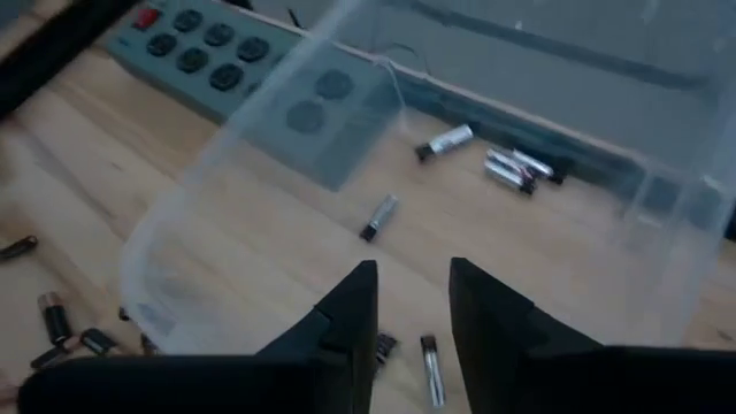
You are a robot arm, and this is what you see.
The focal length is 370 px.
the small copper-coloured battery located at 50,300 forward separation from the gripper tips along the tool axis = 18 centimetres
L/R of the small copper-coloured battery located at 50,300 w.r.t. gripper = left
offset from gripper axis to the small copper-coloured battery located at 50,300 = left by 29 centimetres and down by 13 centimetres
